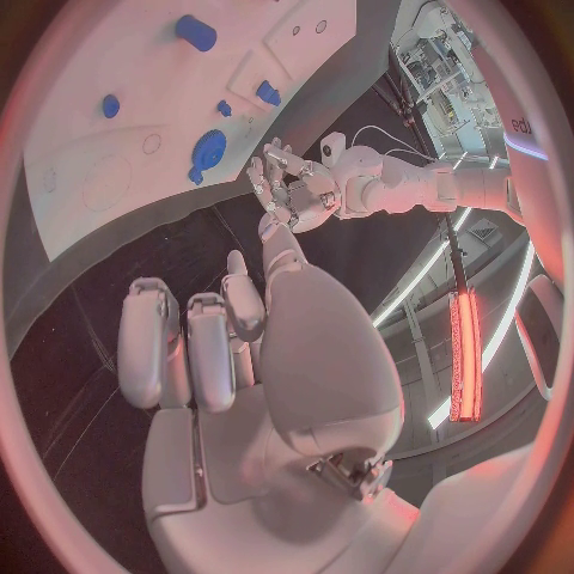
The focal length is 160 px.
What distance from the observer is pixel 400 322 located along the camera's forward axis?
2.341 m

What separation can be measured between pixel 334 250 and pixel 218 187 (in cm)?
79.3

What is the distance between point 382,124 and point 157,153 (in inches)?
31.28

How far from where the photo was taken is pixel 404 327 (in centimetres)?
223.1

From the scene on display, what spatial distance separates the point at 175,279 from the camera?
26.47 inches

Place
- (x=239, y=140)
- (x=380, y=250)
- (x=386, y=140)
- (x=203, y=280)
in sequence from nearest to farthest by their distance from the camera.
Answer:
(x=239, y=140)
(x=386, y=140)
(x=203, y=280)
(x=380, y=250)

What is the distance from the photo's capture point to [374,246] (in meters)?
0.944

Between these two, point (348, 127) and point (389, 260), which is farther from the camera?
point (389, 260)

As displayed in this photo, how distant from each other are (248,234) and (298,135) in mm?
596

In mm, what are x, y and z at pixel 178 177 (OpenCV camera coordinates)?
(-166, -142, 208)

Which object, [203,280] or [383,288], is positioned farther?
[383,288]

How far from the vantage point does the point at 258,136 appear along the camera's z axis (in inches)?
11.63

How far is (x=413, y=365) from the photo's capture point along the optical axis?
1905mm

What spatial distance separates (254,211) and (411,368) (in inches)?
109.30

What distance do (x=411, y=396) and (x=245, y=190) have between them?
289.6 cm

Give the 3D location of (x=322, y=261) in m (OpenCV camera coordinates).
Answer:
(0.261, -0.132, 1.008)

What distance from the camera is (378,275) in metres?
1.032

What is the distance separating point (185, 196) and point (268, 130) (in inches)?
8.46

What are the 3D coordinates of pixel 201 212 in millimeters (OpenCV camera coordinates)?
(-459, -345, 826)

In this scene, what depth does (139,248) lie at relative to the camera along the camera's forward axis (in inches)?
21.78

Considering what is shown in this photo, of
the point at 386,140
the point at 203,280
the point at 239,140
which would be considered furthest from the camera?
the point at 203,280

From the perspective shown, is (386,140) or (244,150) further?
(386,140)

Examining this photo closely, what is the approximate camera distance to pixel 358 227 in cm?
90.3
